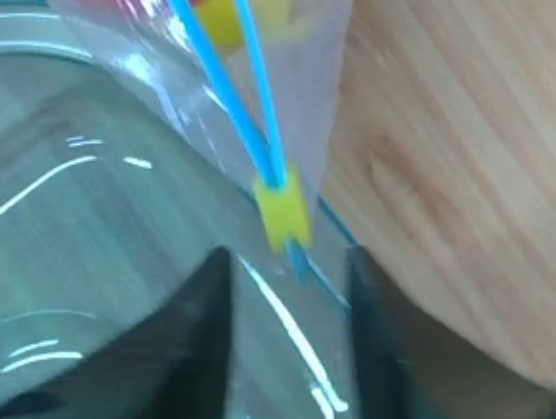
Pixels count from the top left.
Nearer to camera: pixel 432,385, or pixel 20,159?
=> Pixel 432,385
Nearer to camera: pixel 279,366, or pixel 251,90?
=> Pixel 251,90
Nearer to camera: pixel 81,18, or pixel 209,211?
=> Pixel 81,18
Pixel 488,115 — depth? [m]
=> 0.27 metres
